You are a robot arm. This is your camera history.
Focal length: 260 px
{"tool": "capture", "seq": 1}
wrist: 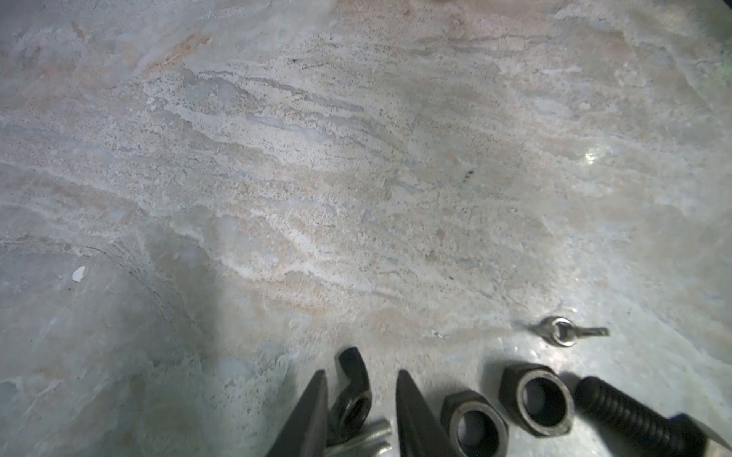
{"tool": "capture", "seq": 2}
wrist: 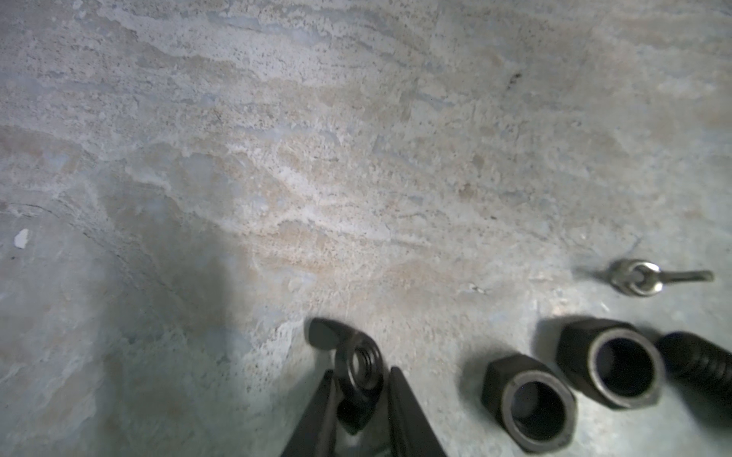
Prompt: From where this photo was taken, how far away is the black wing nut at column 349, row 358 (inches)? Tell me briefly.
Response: Maybe 3.5 inches.

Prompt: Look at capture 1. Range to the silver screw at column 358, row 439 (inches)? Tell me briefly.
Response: 4.4 inches from the camera.

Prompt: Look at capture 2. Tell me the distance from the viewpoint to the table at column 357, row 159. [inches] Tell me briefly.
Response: 4.2 inches.

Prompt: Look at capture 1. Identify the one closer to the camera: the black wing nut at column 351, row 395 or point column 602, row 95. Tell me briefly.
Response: It's the black wing nut at column 351, row 395.

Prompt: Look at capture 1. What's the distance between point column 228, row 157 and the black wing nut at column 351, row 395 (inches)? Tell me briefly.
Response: ~5.7 inches

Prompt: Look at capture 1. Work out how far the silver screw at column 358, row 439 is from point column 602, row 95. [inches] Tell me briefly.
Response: ~8.8 inches

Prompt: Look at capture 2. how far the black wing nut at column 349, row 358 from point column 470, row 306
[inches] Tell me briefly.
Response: Close to 1.9 inches.

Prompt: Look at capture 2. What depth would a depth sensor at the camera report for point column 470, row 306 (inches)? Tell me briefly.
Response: Approximately 3.8 inches.

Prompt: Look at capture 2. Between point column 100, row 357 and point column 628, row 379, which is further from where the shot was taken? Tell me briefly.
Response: Point column 100, row 357 is further.

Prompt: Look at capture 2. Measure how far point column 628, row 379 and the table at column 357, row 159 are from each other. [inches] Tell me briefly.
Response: The distance is about 4.7 inches.

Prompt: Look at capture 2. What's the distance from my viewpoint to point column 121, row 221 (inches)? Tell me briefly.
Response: Close to 4.4 inches.

